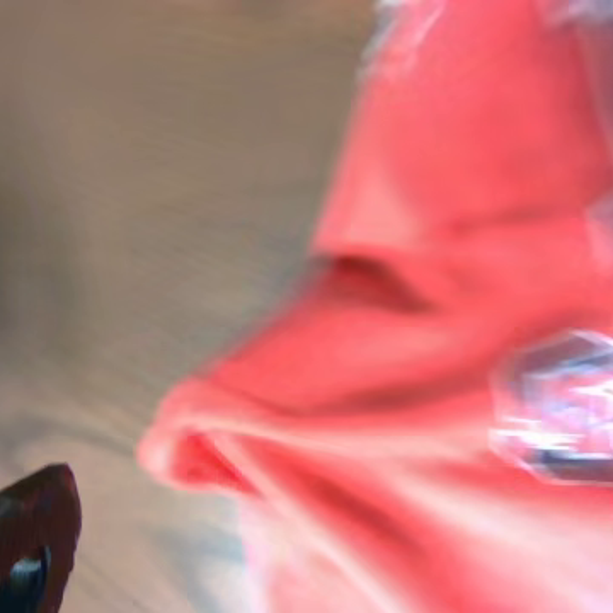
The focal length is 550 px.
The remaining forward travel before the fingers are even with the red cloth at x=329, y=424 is 8 cm.
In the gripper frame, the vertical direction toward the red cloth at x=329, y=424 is down.
